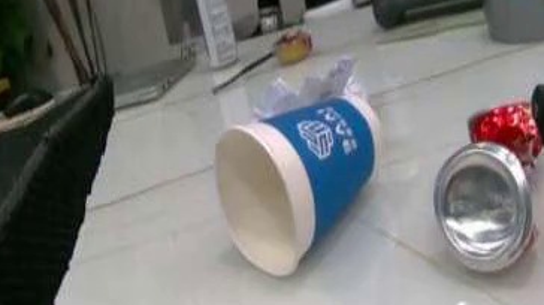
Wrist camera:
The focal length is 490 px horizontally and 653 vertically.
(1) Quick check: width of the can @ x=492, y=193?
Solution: About 5.3 cm.
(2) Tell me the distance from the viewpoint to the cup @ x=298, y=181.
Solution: 31.7 cm or so.
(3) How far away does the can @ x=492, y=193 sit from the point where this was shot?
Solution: Depth: 27.7 cm.
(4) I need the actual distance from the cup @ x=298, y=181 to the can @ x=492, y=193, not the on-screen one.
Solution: Close to 11.7 cm.
